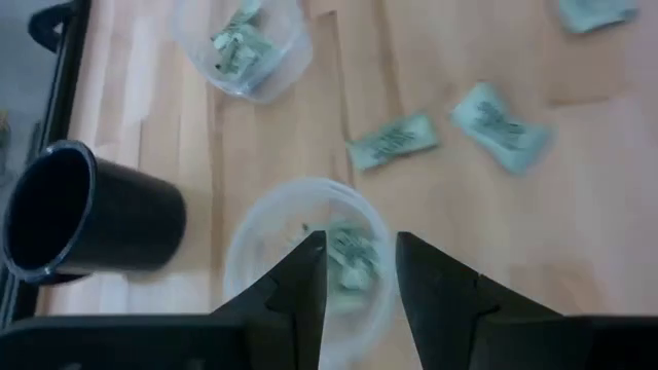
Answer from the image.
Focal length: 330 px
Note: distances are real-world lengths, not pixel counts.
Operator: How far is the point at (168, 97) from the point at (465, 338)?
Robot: 37.3 centimeters.
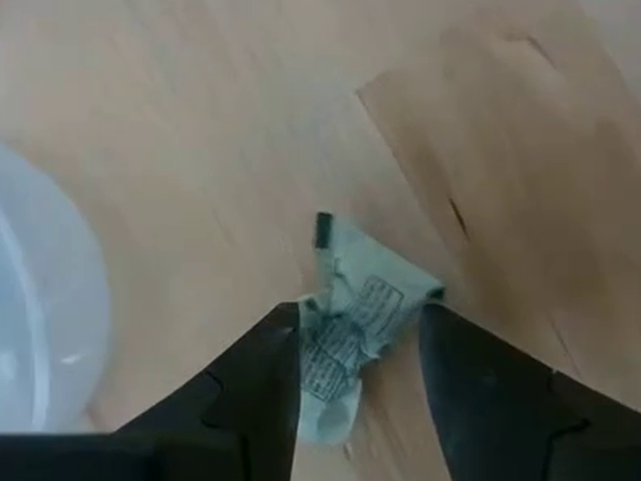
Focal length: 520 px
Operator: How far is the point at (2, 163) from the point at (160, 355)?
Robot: 5.7 centimeters.
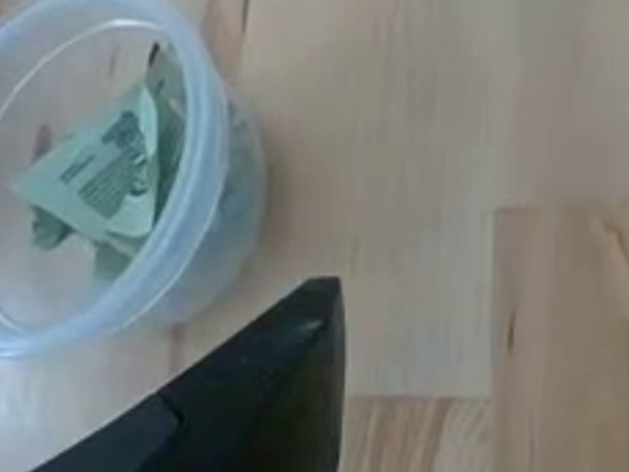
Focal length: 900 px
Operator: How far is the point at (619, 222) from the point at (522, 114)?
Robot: 4.0 centimeters.
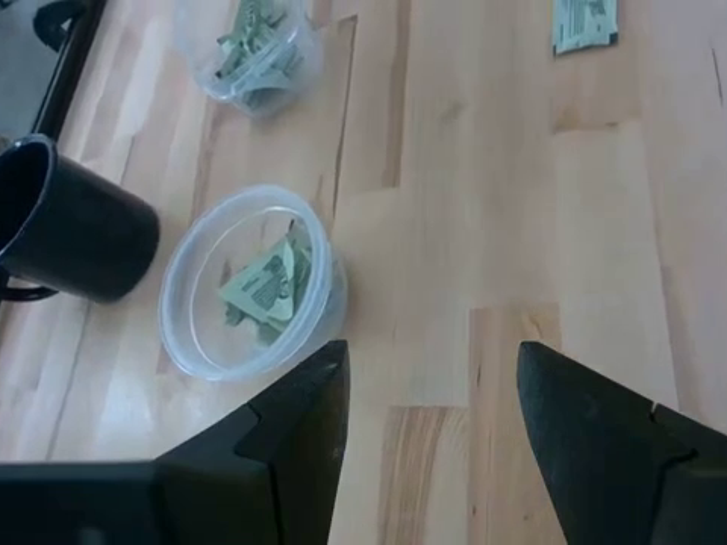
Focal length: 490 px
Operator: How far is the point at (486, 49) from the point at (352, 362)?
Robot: 20.4 centimeters.
